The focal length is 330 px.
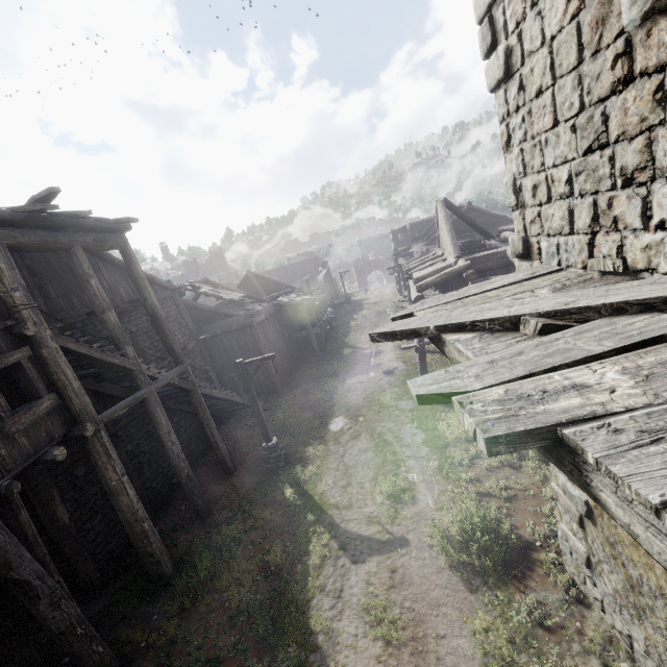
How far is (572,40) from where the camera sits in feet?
10.8

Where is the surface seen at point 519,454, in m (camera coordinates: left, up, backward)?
(-6.09, -3.97, -10.91)

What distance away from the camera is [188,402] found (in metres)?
15.8

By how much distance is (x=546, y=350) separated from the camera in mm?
2287

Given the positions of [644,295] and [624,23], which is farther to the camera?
[624,23]

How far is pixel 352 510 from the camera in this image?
32.9ft

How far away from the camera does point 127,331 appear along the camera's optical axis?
13766mm

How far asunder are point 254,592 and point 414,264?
2002 cm

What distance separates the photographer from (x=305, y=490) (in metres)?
11.8

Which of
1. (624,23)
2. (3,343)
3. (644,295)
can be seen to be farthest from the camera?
(3,343)

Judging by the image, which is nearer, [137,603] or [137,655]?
[137,655]

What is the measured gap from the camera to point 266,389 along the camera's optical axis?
21.7 metres

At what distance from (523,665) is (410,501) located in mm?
4386

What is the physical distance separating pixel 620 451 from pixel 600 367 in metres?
0.75

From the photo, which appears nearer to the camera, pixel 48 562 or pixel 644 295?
pixel 644 295

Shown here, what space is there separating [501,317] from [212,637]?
9419 mm

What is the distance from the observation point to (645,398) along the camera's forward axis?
1.62 m

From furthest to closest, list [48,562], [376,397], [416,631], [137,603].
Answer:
[376,397] > [137,603] > [48,562] > [416,631]

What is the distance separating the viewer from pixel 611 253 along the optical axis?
3.55 m

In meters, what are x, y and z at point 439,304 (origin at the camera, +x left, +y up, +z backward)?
(-1.42, 0.38, -4.46)

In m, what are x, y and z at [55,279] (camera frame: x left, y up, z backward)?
(9.36, 1.81, -11.23)

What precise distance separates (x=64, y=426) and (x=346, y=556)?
25.3 ft

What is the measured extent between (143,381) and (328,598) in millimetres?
8140
